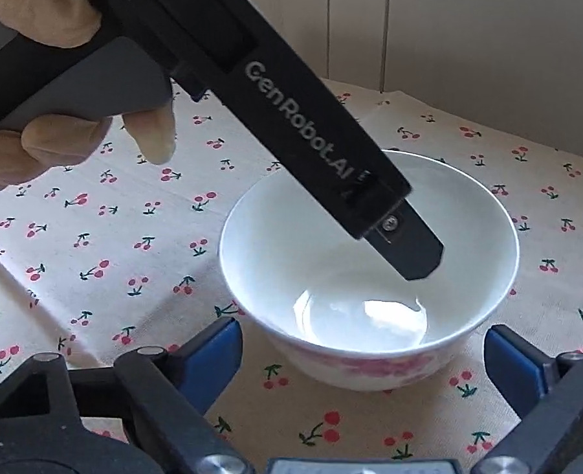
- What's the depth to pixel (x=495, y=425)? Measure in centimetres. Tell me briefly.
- 16.4 centimeters, roughly.
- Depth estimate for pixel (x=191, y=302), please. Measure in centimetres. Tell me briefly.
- Maybe 22.9 centimeters.
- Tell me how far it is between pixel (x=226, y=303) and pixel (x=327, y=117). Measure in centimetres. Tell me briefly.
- Close to 14.3 centimeters.
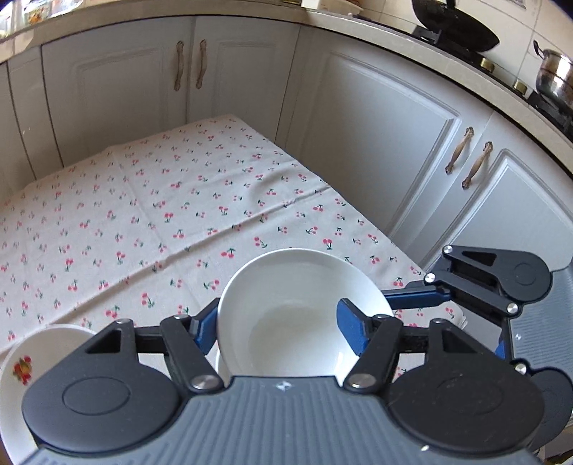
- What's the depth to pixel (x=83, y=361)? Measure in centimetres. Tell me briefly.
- 5.7 centimeters, roughly.
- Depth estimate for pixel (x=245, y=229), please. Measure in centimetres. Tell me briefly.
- Maybe 33.7 centimeters.
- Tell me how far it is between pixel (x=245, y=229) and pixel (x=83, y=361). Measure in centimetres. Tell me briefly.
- Close to 28.5 centimeters.
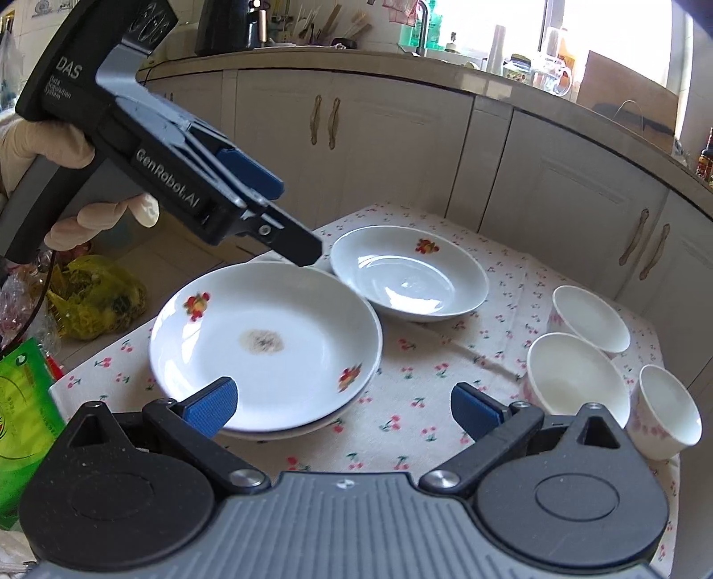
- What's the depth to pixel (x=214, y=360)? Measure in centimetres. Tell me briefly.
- 25.9 centimeters, roughly.
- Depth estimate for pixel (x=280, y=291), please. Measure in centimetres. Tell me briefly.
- Maybe 31.6 centimeters.
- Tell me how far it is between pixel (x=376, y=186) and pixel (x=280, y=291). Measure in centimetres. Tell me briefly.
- Close to 59.4 centimeters.
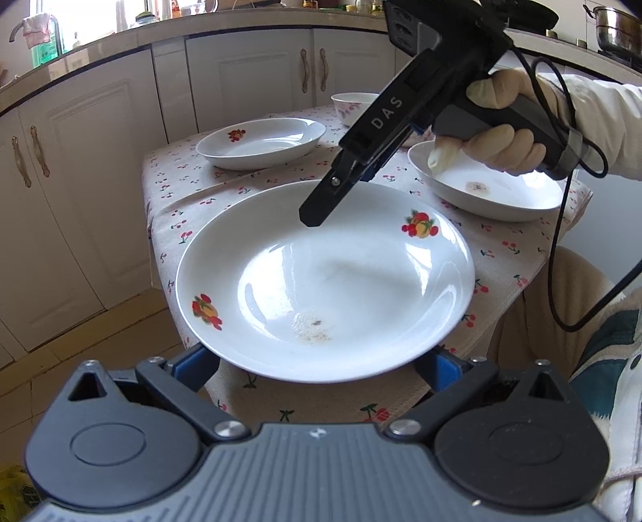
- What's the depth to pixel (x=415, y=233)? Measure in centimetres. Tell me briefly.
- 20.7 centimeters, roughly.
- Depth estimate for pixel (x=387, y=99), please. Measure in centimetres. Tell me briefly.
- Maybe 13.0 centimeters.
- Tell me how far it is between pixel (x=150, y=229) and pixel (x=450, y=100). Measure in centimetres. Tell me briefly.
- Close to 30.3 centimeters.
